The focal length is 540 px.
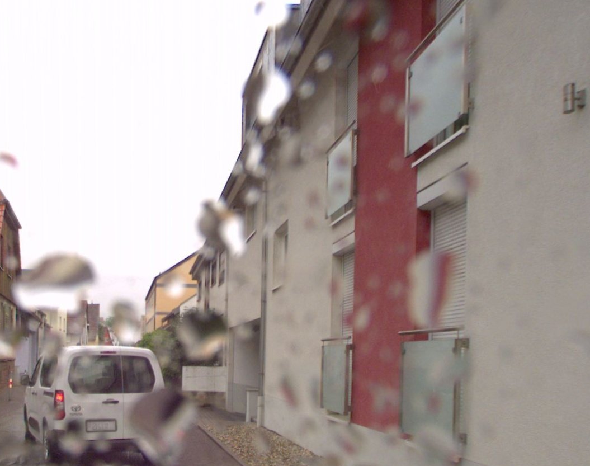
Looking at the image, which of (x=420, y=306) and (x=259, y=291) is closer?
(x=420, y=306)

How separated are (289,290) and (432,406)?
5851mm

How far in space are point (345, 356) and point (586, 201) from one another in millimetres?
4657

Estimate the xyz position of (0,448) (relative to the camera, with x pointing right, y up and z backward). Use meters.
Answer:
(-4.83, -3.43, -7.74)

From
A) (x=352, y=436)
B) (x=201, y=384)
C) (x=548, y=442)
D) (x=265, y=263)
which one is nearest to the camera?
(x=548, y=442)

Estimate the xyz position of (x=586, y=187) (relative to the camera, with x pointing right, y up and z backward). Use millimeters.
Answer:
(1740, 218, -4229)

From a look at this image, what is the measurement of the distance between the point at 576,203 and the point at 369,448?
12.3ft

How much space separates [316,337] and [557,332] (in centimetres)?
521

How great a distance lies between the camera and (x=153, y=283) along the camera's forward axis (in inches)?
2176

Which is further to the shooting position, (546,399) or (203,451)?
(203,451)

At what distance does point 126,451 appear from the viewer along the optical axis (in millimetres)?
6817

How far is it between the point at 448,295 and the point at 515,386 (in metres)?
1.51

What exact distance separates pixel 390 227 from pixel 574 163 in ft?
8.83

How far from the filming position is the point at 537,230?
4.60 meters

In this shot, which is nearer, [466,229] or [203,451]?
[466,229]

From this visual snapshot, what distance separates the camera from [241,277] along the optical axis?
16476 mm

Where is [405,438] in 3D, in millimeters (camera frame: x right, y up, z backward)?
(1129, -2130, -5940)

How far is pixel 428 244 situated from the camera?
6.38 metres

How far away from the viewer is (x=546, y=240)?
4.50 metres

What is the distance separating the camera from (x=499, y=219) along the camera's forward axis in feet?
16.5

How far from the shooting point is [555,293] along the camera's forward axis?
14.3 ft

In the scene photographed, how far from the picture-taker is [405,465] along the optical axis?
5904 mm

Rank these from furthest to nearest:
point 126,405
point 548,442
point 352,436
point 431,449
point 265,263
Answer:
point 265,263 → point 352,436 → point 126,405 → point 431,449 → point 548,442
